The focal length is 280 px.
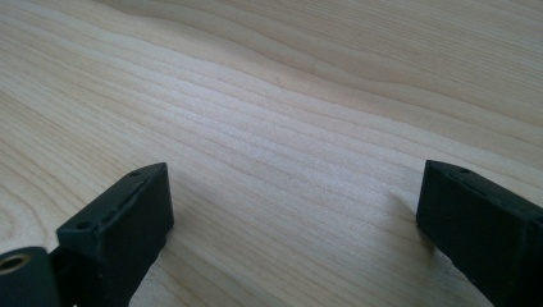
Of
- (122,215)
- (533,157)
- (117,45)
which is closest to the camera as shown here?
(122,215)

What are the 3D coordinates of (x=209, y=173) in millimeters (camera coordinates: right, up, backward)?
(-24, -8, -110)

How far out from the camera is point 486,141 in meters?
0.117

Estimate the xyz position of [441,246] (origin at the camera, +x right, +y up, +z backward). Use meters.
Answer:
(0.048, -0.026, -0.078)

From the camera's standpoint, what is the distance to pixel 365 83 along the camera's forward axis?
0.429ft

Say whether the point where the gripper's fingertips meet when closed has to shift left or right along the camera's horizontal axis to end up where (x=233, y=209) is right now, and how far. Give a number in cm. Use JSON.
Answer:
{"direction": "left", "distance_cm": 2.3}

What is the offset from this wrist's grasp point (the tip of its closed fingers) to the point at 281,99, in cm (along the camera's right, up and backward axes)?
(-0.4, 3.1, -1.4)

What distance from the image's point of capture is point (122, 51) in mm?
140

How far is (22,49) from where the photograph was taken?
0.141 metres

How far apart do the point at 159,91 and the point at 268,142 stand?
0.057 metres

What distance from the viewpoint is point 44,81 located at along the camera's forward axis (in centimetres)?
13.1

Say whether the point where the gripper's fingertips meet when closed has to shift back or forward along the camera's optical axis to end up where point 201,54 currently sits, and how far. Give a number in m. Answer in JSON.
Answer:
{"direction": "forward", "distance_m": 0.027}

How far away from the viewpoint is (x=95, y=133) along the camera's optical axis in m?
0.118

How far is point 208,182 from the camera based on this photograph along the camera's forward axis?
0.108m

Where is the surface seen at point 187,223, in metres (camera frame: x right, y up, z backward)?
(-0.030, -0.025, -0.100)

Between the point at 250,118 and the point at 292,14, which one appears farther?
the point at 292,14

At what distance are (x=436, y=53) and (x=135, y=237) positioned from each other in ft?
0.509

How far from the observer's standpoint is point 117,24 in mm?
149

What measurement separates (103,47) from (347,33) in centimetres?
12.7

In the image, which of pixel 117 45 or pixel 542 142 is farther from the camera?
pixel 117 45

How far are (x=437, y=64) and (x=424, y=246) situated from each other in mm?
91

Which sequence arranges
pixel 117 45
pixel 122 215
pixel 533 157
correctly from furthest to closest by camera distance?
1. pixel 117 45
2. pixel 533 157
3. pixel 122 215

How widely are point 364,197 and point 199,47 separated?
0.107 m

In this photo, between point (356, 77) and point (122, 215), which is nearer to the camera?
point (122, 215)

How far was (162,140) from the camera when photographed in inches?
4.58

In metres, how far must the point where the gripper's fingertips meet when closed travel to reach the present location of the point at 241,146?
0.023

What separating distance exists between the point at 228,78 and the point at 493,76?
0.419 feet
